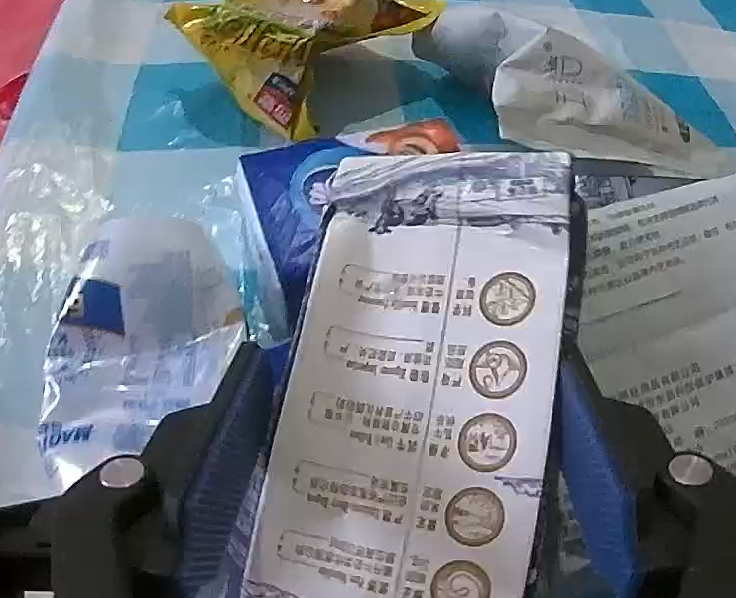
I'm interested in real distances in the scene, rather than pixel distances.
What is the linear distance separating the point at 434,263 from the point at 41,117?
0.595 feet

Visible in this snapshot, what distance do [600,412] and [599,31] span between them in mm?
266

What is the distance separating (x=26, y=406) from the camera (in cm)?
15.5

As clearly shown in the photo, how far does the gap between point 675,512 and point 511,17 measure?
0.626 feet

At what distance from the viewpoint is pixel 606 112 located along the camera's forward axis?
165 mm

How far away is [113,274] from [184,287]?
0.020 meters

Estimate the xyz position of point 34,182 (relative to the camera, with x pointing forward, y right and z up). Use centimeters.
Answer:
(19.7, -12.3, 3.8)

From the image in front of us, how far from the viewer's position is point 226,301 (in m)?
0.157

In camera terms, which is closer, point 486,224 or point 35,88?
point 486,224

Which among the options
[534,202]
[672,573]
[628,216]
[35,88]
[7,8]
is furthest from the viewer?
[7,8]

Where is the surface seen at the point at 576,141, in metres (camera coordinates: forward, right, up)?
(0.163, 0.060, 0.044)

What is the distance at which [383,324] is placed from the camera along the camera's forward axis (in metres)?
0.124

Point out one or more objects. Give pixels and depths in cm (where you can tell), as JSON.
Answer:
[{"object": "yellow snack bag", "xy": [297, 28], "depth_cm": 20.2}, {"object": "blue box", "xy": [287, 205], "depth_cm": 17.1}, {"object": "blue checked table", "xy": [732, 17], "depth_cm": 32.4}, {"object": "clear plastic wrapper", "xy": [128, 334]}, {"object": "grey-white pouch", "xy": [573, 87], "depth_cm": 16.6}]

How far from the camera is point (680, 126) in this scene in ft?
0.558

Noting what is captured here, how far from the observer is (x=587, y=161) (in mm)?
162

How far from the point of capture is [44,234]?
0.186 meters

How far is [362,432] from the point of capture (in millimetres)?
114

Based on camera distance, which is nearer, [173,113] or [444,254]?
[444,254]
